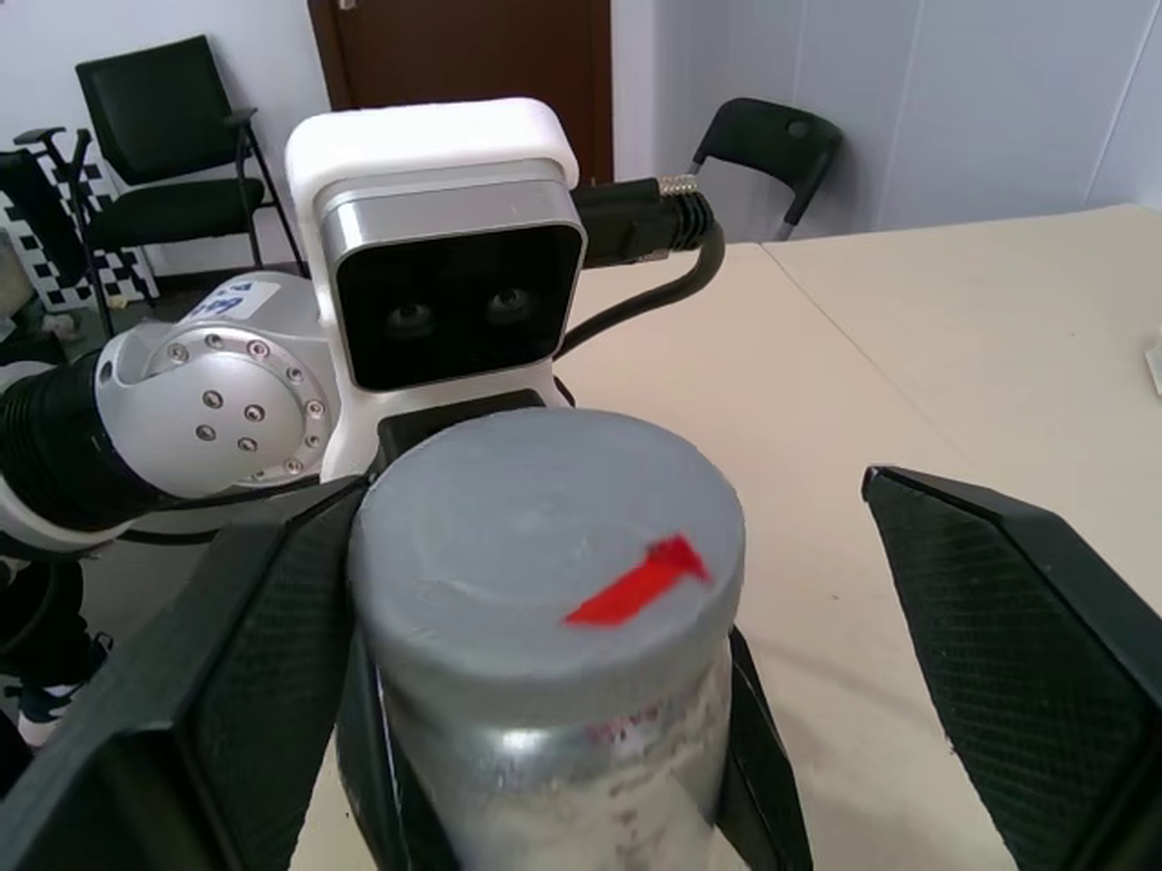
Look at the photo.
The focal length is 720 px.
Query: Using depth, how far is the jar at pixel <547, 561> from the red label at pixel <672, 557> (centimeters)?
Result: roughly 1.3 centimeters
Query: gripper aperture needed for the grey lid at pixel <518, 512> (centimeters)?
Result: roughly 4.5 centimeters
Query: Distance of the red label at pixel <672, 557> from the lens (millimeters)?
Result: roughly 76 millimeters
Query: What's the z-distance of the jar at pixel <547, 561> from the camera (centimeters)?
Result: roughly 7.6 centimeters
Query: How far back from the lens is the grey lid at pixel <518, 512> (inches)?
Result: roughly 3.2 inches
